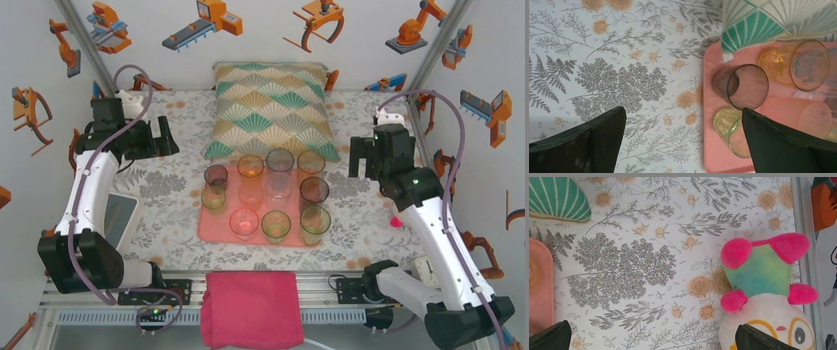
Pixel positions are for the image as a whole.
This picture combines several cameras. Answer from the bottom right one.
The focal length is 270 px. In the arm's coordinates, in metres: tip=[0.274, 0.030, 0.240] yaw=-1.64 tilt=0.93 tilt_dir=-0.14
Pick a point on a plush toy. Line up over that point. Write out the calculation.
Plush toy: pixel (769, 303)
Where the gripper would land: (637, 318)
Offset right in the picture ≈ 0.158 m
Offset up in the picture ≈ 0.021 m
Picture right, in the arm's axes = (cos(yaw), sin(yaw)) = (cos(-1.64), sin(-1.64)) = (-0.069, -0.998)
Picture up, in the arm's axes = (-sin(yaw), cos(yaw)) = (0.998, -0.069)
Move = offset right × picture right + offset up × picture up = 0.158 × (-0.069, -0.998) + 0.021 × (0.998, -0.069) = (0.010, -0.159) m
New position = tip + move = (0.274, 0.030) + (0.010, -0.159) = (0.284, -0.129) m
Distance to move = √(0.010² + (-0.159)²) = 0.159 m
Lined up before the move (within 0.02 m)? 0.159 ≥ 0.02, so no
